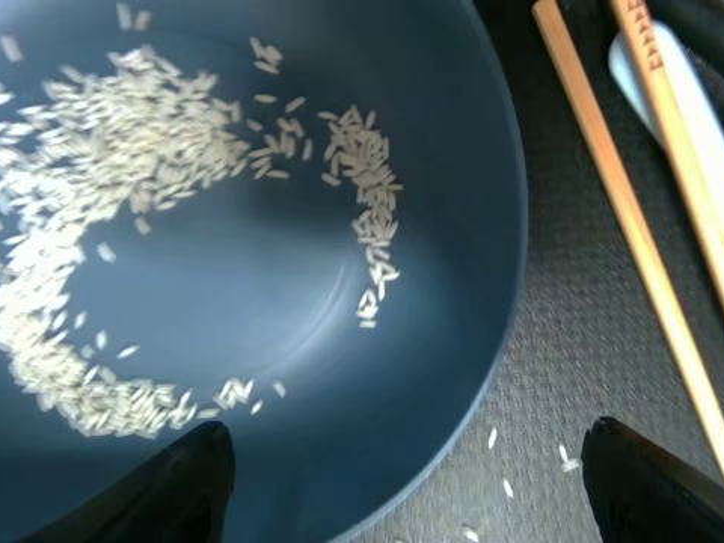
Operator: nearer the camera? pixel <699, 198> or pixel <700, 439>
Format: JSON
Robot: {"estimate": "pixel <699, 198>"}
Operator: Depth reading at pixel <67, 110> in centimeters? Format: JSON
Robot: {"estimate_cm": 15.4}
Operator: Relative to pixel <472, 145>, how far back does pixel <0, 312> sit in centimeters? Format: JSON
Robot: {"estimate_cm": 4.2}
